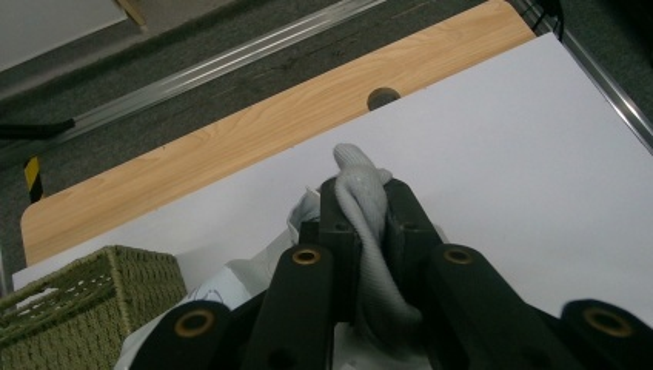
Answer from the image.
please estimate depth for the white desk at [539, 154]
41.0 cm.
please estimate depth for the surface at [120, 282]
30.4 cm.
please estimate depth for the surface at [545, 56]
44.5 cm.
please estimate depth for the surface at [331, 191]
10.0 cm.
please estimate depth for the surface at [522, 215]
39.4 cm.
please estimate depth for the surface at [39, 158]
118.8 cm.
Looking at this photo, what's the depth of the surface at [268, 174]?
44.1 cm.
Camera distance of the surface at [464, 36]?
48.8 cm.
